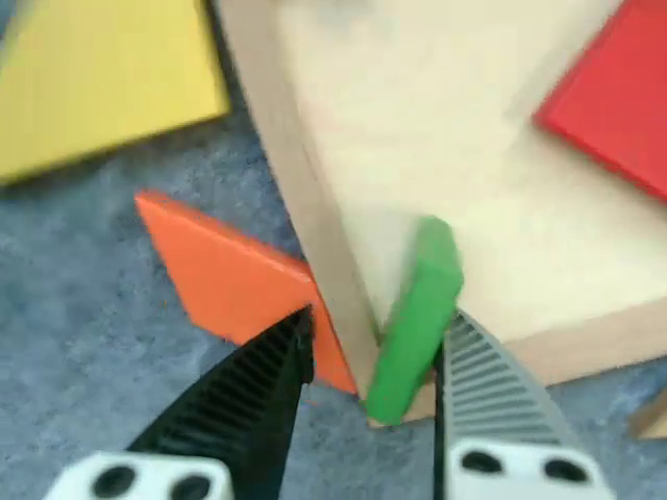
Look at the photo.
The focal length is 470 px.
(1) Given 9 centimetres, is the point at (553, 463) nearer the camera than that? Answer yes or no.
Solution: Yes.
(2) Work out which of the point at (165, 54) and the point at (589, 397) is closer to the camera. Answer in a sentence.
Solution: The point at (165, 54) is in front.
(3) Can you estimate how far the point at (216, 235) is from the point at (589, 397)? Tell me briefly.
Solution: About 11.4 centimetres.
